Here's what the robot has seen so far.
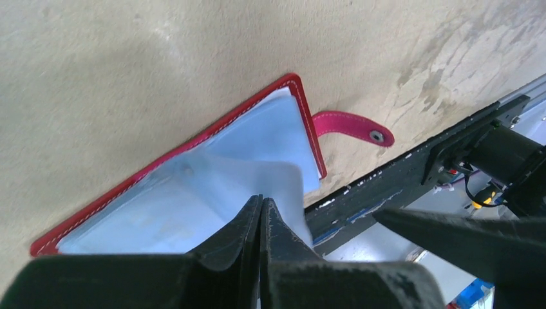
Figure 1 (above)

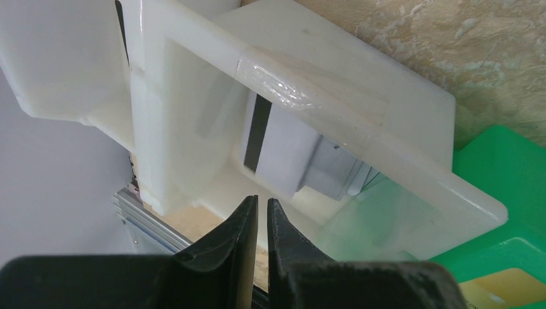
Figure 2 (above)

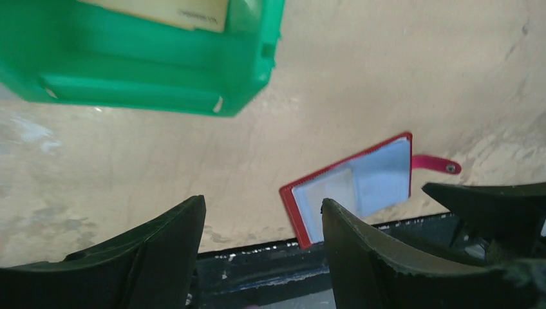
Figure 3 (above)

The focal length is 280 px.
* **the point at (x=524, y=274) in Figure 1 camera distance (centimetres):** 12
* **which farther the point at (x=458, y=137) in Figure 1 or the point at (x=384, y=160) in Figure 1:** point at (x=458, y=137) in Figure 1
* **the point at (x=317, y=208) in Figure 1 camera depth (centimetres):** 26
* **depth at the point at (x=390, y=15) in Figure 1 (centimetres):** 17
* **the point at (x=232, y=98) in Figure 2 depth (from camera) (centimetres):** 16
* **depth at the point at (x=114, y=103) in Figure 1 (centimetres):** 11
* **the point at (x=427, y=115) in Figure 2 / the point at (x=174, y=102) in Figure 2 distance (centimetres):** 10
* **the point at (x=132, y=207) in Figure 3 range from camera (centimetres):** 24
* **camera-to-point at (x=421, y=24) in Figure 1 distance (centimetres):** 19
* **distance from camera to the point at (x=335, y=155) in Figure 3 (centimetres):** 29
